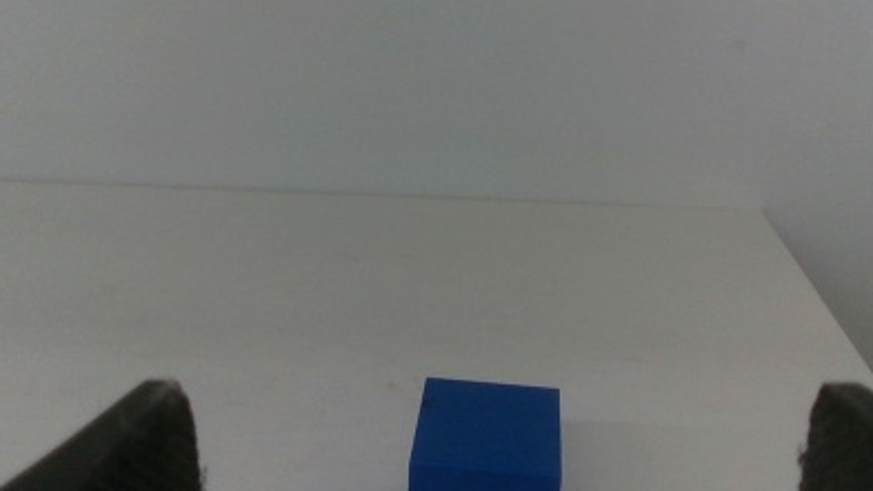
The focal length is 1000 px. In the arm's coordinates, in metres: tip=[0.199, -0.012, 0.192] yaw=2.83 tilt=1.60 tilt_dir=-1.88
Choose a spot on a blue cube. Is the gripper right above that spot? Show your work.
Blue cube: pixel (487, 469)
Going straight down, the gripper lands: below the picture
Gap right in the picture ≈ 0.010 m
Gap up in the picture ≈ 0.175 m
Picture right, in the arm's axes = (cos(yaw), sin(yaw)) = (cos(2.83), sin(2.83)) = (-0.952, 0.307)
Picture up, in the arm's axes = (-sin(yaw), cos(yaw)) = (-0.307, -0.952)
Move = gap right · picture right + gap up · picture up = 0.010 · (-0.952, 0.307) + 0.175 · (-0.307, -0.952) = (-0.063, -0.164) m
Goal = tip + move = (0.199, -0.012) + (-0.063, -0.164) = (0.136, -0.176) m
Length of the move = √((-0.063)² + (-0.164)²) = 0.176 m
Lined up (within 0.02 m)? 0.176 ≥ 0.02, so no
